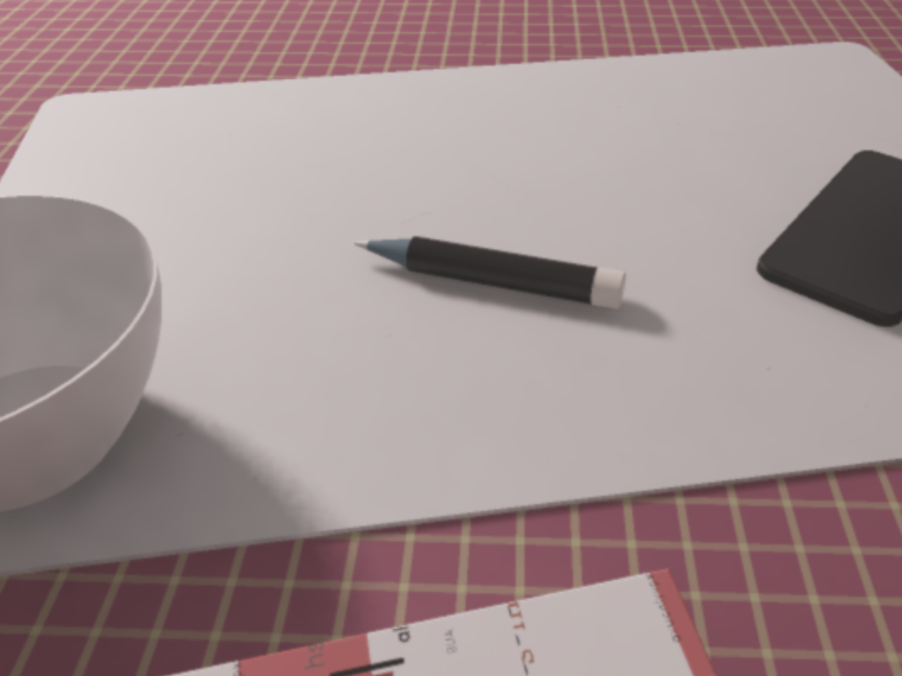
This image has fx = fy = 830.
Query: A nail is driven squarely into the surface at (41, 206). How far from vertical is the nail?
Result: 85°
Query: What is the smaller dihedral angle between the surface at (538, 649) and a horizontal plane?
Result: 0°
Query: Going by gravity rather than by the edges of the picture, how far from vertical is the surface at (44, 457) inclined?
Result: 21°
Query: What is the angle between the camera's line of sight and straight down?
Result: 48°
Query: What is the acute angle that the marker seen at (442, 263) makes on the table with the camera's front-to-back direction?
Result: 70°
